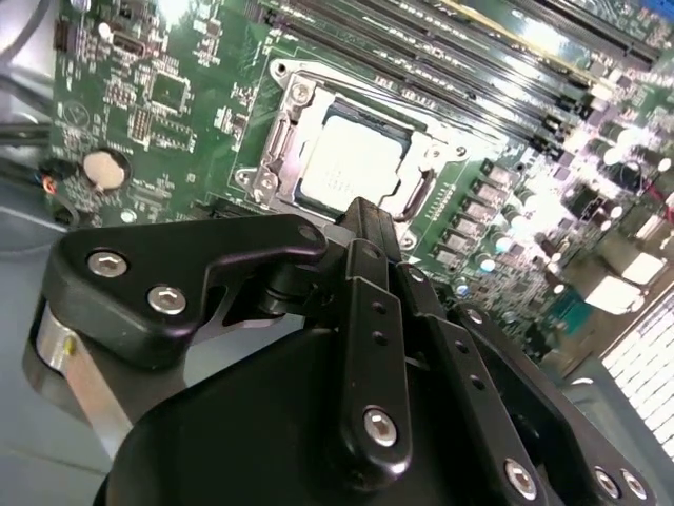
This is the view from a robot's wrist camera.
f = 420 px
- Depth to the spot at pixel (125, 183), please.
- It's 0.218 meters away.
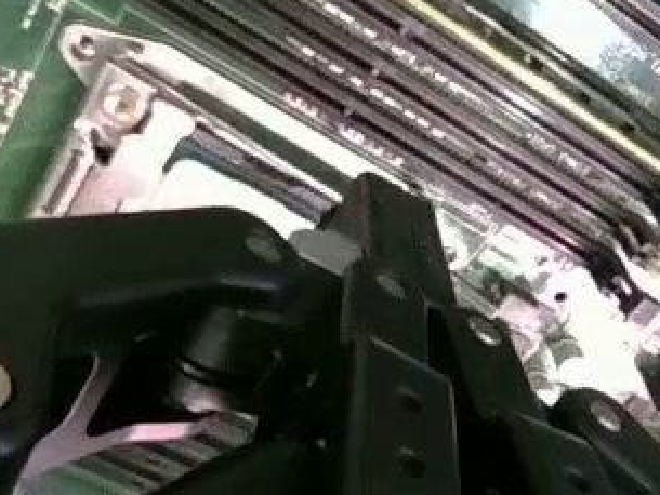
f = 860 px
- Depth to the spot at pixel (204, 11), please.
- It's 0.172 meters away.
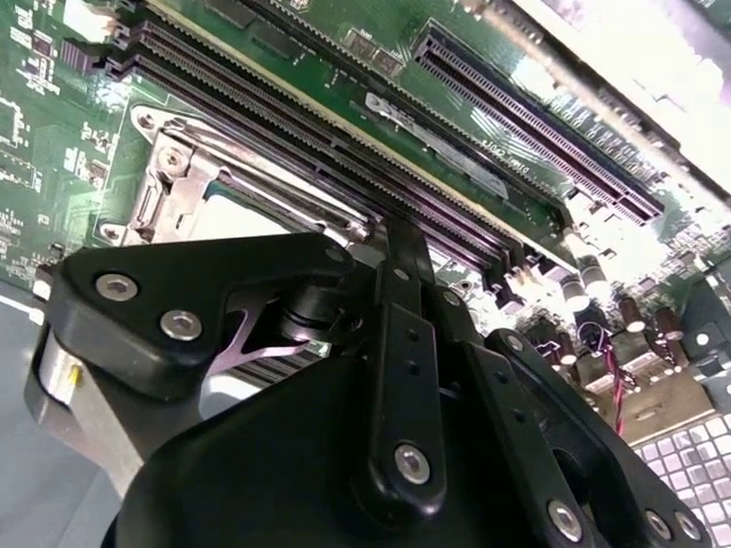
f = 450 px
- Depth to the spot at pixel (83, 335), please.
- It's 0.071 meters away.
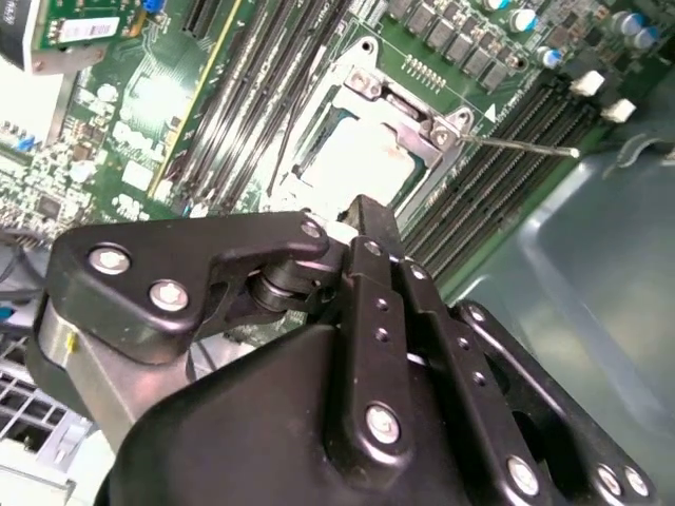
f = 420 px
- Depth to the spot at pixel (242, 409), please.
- It's 0.065 meters away.
